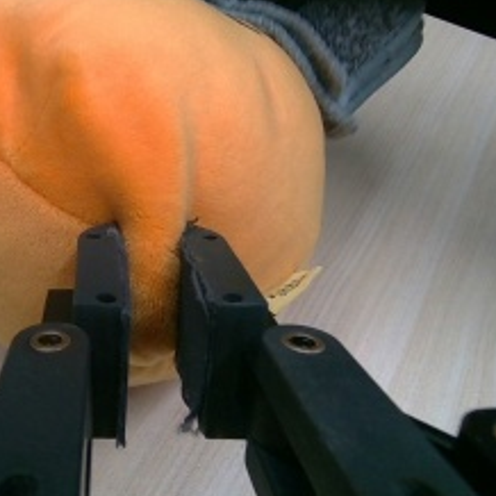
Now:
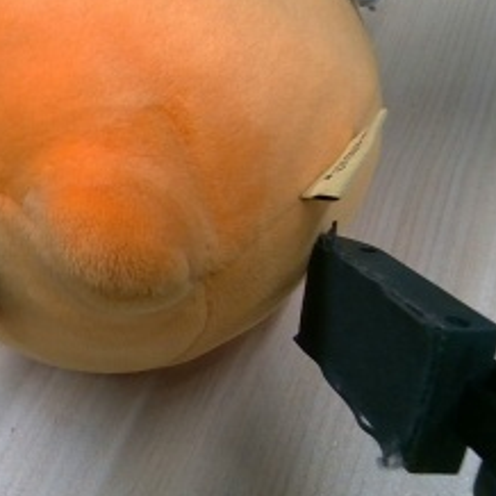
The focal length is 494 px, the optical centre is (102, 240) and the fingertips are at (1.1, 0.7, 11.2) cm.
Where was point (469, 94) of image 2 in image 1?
[361, 227]
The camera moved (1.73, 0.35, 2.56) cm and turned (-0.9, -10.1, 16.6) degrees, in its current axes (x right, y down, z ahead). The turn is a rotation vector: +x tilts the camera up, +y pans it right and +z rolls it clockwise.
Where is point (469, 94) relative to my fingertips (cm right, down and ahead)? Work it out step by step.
In image 1: (361, 227)
Lens distortion: small
With the camera's turn undone = (361, 227) rotated by (0.9, 10.1, -16.6) degrees = (466, 121)
Shift in y = 121 - 94 = 27 px
Pixels from centre = 121 - 240 = -119 px
Depth = (focal length × move down - pixels from centre × move ahead) / shift = (494 × 0.35 - (-119) × 2.56) / 27 = (172.9 - (-304.64)) / 27 = 477.54 / 27 = 17.7 cm
Right of the camera ≈ 13.3 cm
Down from the camera ≈ -5.3 cm
Offset = (right, down, depth) - fingertips = (13.3, -5.3, 17.7) - (1.1, 0.7, 11.2) = (12.2, -6.0, 6.5) cm
Between the fingers? no
